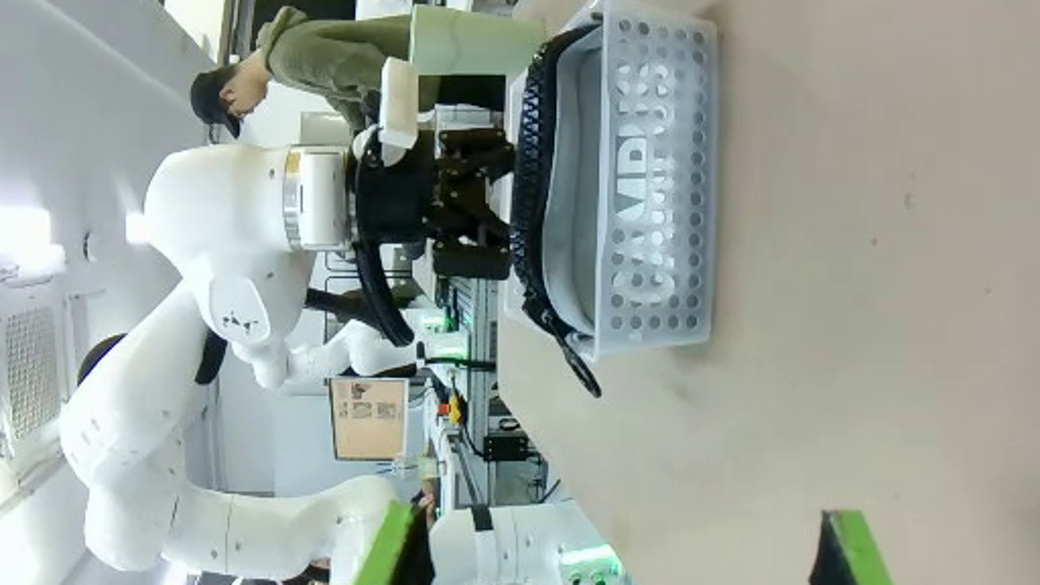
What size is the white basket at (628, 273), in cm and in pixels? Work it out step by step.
Physical size ≈ 20.0 cm
Edge pixels: (624, 347), (638, 2)
Size in pixels = √((638 - 624)² + (347 - 2)²) = 345 px
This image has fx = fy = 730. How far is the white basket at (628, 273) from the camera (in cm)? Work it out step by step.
Depth = focal length × physical size / size in pixels = 730 × 20.0 / 345 = 42.3 cm
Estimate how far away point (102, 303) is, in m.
3.01
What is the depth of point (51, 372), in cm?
246.7
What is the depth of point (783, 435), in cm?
35.5
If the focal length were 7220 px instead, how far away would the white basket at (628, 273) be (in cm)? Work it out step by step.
Depth = focal length × physical size / size in pixels = 7220 × 20.0 / 345 = 418.6 cm
